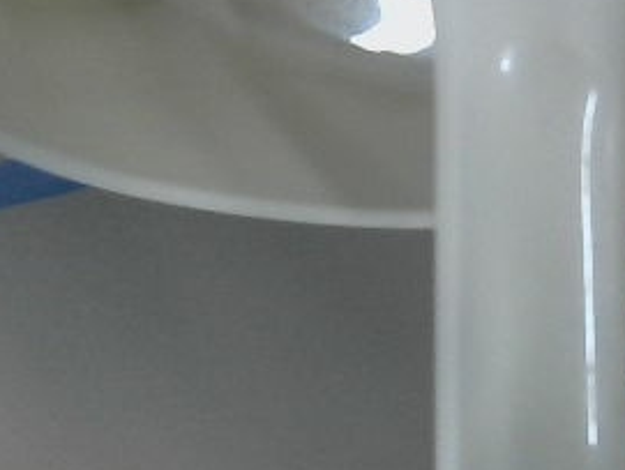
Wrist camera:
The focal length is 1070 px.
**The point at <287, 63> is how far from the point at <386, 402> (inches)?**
about 3 in

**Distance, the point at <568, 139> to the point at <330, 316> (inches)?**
about 5 in

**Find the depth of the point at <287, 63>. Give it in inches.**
about 8 in

